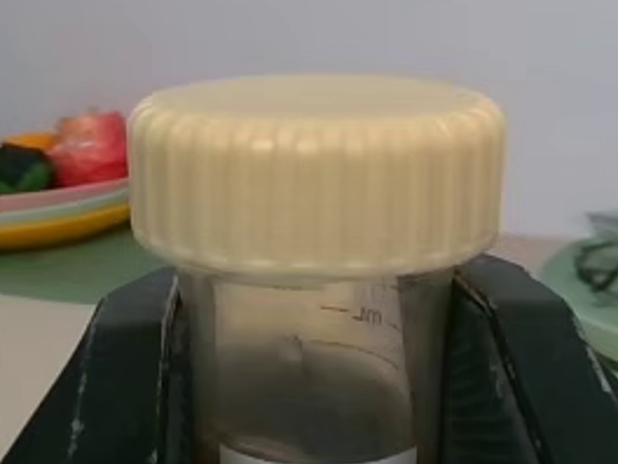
Looking at this photo, is the spot at (104, 214) farther from the camera than the spot at (539, 425)? Answer: yes
What depth does the camera see the spot at (457, 308) at? Answer: 8.5 centimetres
Tell me the distance from the camera to the spot at (368, 275). Answer: 7.2 centimetres
Measure how far the spot at (457, 308) and the spot at (143, 308) are from each other. Answer: 2.8 centimetres
Taking depth into account, what's the distance between the spot at (368, 275) and the spot at (474, 148)? Answer: 1.3 centimetres
Work out how far the spot at (289, 144) is from the camera's viewpoint. Answer: 7.0 centimetres
Give me the depth of the spot at (143, 308). Answer: 8.3 centimetres
